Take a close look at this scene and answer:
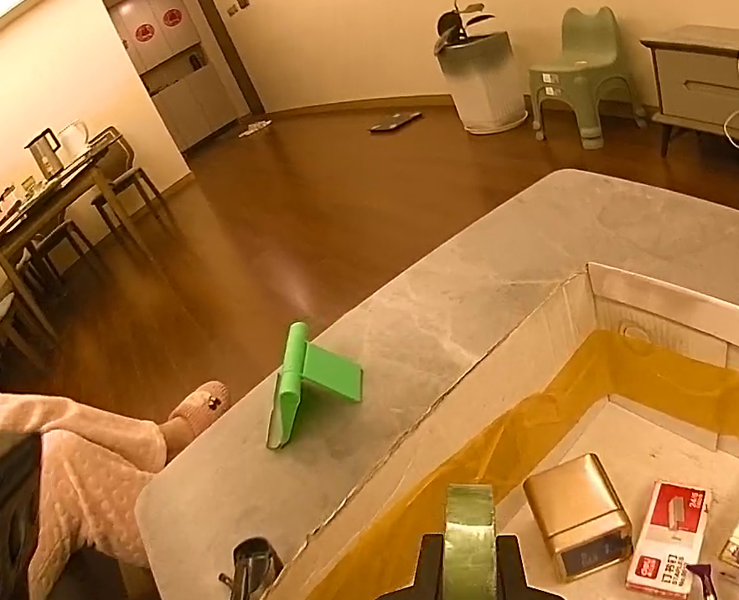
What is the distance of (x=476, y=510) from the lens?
95 mm

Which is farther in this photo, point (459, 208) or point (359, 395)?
point (459, 208)

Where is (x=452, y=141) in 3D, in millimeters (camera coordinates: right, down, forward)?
(361, -766, 2371)

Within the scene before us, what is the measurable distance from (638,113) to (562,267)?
5.567 ft

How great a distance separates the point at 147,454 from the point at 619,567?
78.9cm

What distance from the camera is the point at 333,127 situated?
3.55 meters

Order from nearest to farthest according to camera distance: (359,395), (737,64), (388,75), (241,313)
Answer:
1. (359,395)
2. (737,64)
3. (241,313)
4. (388,75)

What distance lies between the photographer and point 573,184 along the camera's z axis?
0.63 m

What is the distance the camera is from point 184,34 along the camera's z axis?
500.0 cm

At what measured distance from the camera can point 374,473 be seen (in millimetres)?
220

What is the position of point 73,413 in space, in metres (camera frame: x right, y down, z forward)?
(-0.496, 0.153, 0.739)

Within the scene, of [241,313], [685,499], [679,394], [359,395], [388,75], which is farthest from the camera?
[388,75]

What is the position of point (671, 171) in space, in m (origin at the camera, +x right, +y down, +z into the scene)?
(0.953, -0.475, 1.464)

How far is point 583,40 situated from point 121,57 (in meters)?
3.60

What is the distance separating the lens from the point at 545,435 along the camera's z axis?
299 millimetres

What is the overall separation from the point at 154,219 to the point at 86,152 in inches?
40.17

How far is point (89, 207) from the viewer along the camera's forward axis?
12.313 ft

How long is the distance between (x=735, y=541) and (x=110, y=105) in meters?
4.61

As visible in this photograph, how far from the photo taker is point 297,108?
14.983 feet

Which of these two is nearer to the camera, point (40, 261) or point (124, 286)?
point (124, 286)

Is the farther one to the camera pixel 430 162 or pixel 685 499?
pixel 430 162

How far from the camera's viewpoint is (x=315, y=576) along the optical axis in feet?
0.70

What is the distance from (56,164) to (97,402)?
1.81 m
